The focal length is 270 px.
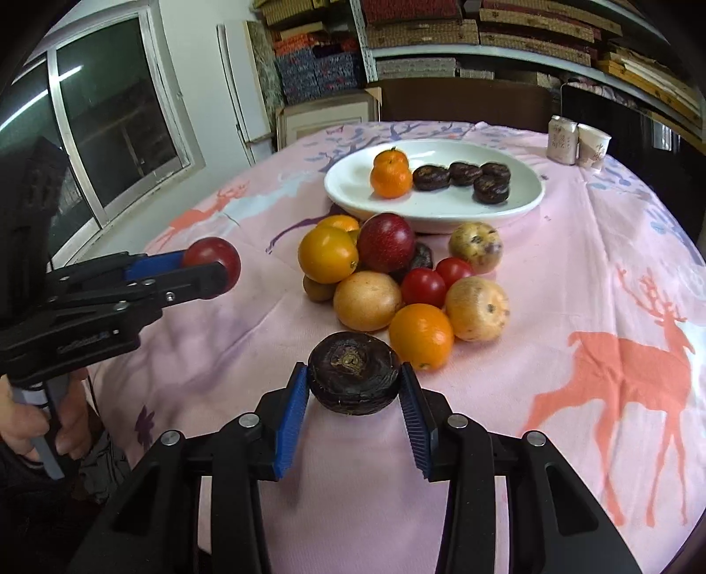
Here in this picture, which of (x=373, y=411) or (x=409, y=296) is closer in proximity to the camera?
(x=373, y=411)

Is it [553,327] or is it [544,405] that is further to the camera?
[553,327]

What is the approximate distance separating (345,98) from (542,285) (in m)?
1.400

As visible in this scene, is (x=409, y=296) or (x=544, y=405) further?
(x=409, y=296)

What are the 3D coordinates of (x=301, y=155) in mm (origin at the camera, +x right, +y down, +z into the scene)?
(-115, -312, 514)

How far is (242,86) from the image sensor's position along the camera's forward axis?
1.070 m

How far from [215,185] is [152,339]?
4.382ft

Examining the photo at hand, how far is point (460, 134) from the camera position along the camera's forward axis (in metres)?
0.489

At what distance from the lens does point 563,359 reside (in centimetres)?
12.8

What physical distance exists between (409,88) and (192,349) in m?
1.366

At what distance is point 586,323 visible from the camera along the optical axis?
140mm

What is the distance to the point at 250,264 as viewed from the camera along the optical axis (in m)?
0.256

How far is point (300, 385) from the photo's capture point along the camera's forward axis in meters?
0.101

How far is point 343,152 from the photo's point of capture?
483 millimetres

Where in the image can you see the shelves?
(471,51)

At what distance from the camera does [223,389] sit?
0.514 ft

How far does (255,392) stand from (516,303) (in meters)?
0.185

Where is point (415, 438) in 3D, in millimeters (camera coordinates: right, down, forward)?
(21, 47, 83)
